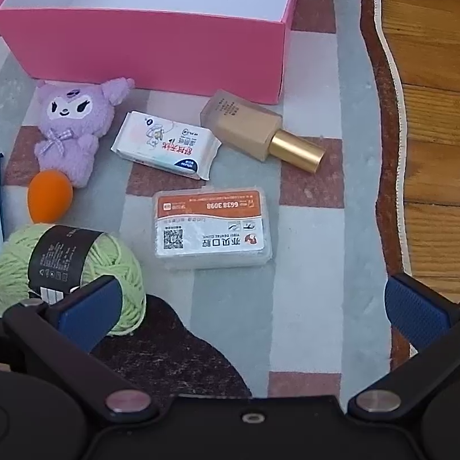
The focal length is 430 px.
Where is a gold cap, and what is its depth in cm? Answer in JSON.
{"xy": [287, 146], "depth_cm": 35.0}
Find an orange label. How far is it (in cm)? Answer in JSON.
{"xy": [237, 203], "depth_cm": 32.0}
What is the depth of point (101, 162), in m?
0.371
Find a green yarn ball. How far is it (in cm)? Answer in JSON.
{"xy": [108, 257], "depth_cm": 27.1}
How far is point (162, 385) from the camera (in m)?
0.291
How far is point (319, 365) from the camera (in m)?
0.300
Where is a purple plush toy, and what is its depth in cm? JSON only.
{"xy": [76, 114], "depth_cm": 34.9}
